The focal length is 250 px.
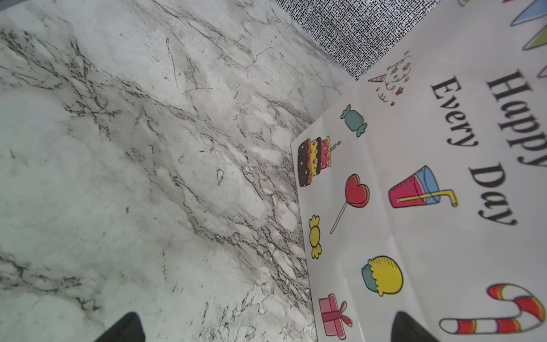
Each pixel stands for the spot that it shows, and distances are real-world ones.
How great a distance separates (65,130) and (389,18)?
0.482m

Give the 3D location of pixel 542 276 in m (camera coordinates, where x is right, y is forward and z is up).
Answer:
(0.116, 0.113, -0.043)

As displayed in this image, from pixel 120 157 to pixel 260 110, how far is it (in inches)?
6.45

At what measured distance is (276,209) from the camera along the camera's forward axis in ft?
0.842

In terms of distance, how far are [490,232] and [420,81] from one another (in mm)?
96

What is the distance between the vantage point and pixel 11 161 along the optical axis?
154mm

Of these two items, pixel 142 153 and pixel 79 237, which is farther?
pixel 142 153

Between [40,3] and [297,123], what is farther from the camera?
[297,123]

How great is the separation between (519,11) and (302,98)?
242 mm

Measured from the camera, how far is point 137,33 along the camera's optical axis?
0.250 meters

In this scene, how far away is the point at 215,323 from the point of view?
0.183m

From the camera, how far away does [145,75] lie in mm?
236

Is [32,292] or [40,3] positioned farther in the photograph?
[40,3]

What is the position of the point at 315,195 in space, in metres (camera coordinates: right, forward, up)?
(0.041, 0.252, -0.023)

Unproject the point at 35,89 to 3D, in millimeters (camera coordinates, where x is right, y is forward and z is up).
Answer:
(-173, 179, 55)

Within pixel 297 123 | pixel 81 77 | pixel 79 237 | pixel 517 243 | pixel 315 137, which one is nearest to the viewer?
pixel 517 243

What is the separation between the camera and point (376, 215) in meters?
0.182

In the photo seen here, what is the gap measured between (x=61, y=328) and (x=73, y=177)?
0.088 meters

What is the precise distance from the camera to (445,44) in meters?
0.166

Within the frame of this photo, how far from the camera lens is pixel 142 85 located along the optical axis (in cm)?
23.0

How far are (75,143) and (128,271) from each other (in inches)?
3.75

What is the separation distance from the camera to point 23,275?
0.136 meters

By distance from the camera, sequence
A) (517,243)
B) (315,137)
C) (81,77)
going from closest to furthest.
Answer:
(517,243) → (81,77) → (315,137)
